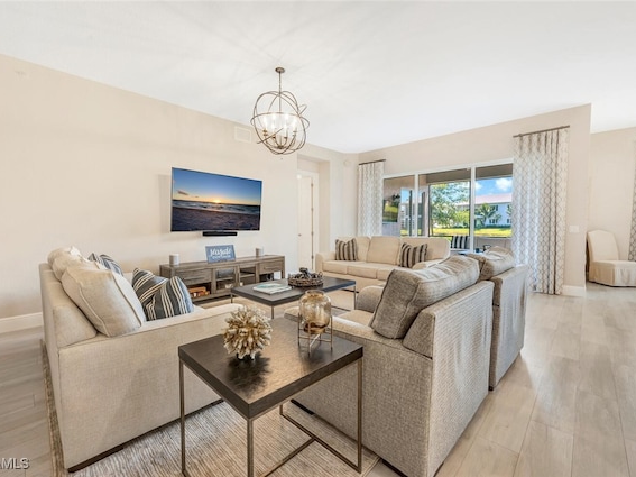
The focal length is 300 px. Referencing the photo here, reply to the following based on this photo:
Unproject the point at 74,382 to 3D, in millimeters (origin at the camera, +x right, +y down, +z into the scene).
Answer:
(-1055, 622, 1256)

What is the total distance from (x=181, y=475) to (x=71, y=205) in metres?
3.19

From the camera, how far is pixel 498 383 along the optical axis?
2.09 meters

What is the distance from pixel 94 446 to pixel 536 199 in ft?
19.1

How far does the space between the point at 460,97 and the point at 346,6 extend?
2386 mm

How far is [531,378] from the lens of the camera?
2.16 m

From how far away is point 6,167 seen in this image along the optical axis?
9.30 feet

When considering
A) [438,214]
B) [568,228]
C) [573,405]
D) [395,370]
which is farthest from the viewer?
[438,214]

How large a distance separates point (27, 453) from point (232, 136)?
13.8 feet

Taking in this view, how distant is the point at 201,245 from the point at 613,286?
22.2 feet

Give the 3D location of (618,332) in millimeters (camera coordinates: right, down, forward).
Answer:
(3010, 945, 3052)

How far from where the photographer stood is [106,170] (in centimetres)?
344

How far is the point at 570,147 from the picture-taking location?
4.46 m

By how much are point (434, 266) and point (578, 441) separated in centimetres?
113

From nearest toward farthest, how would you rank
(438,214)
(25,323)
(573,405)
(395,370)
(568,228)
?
(395,370)
(573,405)
(25,323)
(568,228)
(438,214)

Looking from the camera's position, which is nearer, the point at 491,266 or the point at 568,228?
the point at 491,266

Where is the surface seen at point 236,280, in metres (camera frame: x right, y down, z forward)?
(-1.18, 0.60, 4.23)

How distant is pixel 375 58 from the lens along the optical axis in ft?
9.81

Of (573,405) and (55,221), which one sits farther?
(55,221)

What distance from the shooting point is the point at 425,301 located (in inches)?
50.4

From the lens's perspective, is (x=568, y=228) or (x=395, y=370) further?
(x=568, y=228)

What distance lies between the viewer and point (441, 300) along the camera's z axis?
137 centimetres

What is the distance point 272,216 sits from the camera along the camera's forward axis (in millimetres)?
5301
